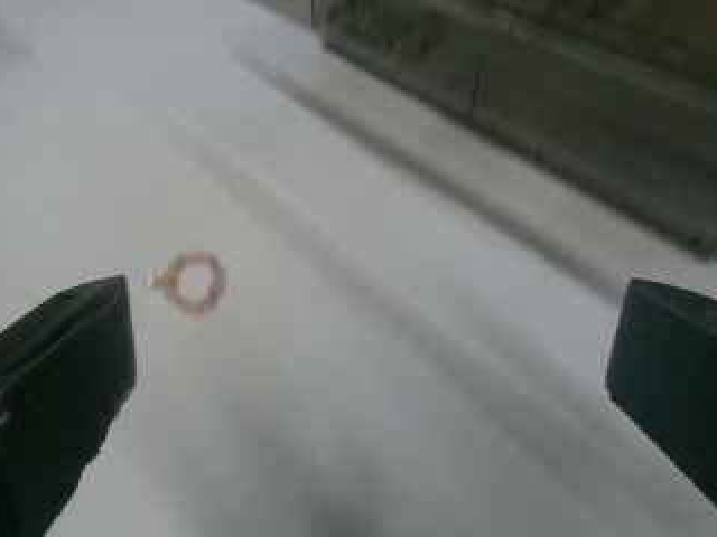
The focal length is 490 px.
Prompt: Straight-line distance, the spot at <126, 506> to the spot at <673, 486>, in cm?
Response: Approximately 16.6 cm.

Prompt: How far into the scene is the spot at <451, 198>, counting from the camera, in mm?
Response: It's 225 mm away.

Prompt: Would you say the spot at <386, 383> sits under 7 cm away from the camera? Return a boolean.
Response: false

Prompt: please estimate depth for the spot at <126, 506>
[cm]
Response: The camera is 14.3 cm from the spot at <126, 506>.

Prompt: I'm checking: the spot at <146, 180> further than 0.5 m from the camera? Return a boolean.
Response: false

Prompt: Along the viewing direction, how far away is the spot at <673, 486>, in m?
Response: I'd estimate 0.153 m.

